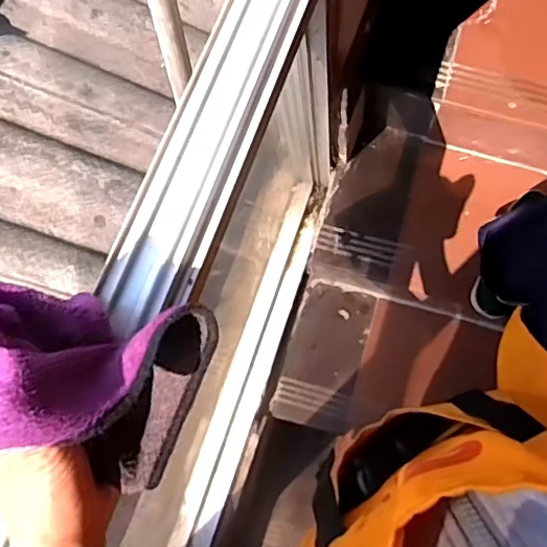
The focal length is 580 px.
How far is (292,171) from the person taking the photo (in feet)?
3.828

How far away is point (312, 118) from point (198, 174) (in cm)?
43.5

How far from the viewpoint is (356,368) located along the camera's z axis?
1237 millimetres

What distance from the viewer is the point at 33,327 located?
0.386 metres

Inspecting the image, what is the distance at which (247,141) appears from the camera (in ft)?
1.619

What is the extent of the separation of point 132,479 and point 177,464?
830 mm

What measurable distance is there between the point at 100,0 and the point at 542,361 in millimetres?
930

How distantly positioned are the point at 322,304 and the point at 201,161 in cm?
76.0

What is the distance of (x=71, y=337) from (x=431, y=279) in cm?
78.7

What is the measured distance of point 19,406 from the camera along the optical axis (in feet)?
1.070

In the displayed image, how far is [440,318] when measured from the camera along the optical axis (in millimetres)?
1187

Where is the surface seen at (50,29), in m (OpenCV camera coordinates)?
(-0.378, -0.435, 1.023)

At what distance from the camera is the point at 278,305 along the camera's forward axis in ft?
4.009

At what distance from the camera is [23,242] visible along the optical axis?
1.011 metres

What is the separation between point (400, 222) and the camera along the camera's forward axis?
108.0 centimetres

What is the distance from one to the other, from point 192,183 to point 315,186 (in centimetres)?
72.5

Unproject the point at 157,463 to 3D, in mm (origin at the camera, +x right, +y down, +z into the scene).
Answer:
(-67, 112, 409)

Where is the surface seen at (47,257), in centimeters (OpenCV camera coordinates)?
(-34.9, -4.2, 101.3)
